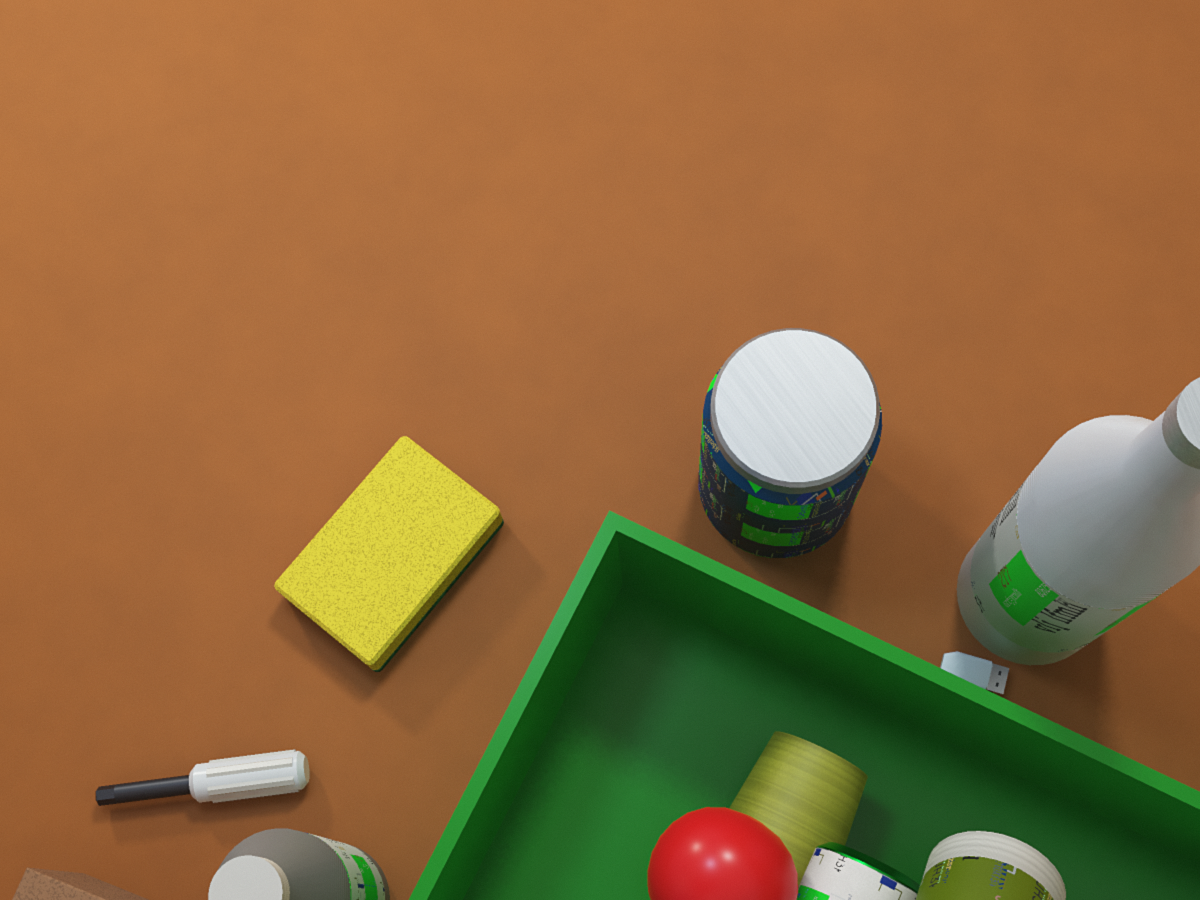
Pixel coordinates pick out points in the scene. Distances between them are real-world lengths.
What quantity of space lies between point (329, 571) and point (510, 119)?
29.2 centimetres

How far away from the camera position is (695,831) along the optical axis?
68.1 centimetres

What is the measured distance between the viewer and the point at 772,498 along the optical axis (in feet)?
2.40

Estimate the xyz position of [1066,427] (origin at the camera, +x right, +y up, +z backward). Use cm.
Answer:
(25.4, 1.2, -85.8)

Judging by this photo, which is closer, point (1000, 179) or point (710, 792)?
point (710, 792)

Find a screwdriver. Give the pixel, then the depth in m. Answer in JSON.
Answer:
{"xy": [220, 780], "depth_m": 0.801}

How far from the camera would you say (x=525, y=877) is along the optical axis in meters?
0.80

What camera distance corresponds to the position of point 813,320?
2.894ft

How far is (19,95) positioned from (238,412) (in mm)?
250

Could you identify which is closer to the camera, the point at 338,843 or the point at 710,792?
the point at 338,843

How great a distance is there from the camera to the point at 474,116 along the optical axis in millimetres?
928

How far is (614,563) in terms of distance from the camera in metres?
0.77

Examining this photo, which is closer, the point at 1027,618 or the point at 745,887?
the point at 745,887

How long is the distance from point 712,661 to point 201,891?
0.943 ft

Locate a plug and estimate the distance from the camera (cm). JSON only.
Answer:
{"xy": [976, 671], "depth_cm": 81.3}

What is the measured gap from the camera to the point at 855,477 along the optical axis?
0.73m

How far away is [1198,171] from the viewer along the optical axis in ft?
2.95

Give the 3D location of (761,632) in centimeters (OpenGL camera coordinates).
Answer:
(8.0, -9.1, -78.2)

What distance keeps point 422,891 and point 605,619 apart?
198 mm
